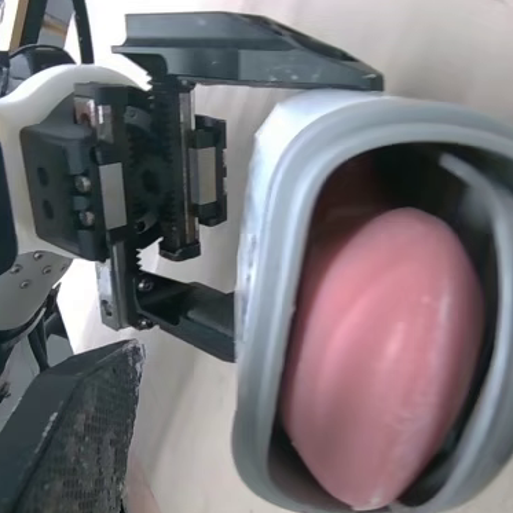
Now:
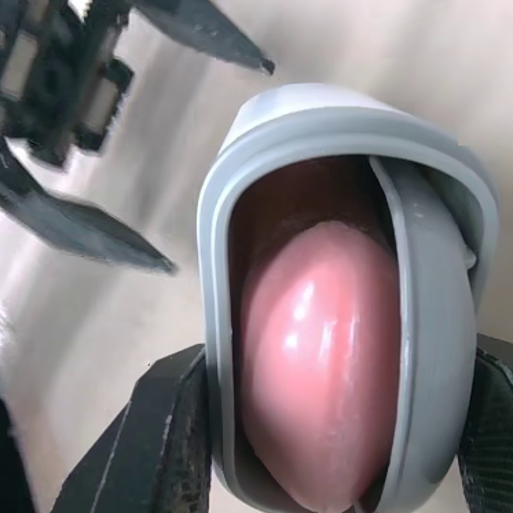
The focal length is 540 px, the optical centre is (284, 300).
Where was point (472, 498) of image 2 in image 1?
on the gripper
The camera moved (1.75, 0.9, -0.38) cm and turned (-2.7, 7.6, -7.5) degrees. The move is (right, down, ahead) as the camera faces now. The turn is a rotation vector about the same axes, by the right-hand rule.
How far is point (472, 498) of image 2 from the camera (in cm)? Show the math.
Match in image 1: it moves with the camera, so can't triangulate
Estimated depth: about 8.2 cm
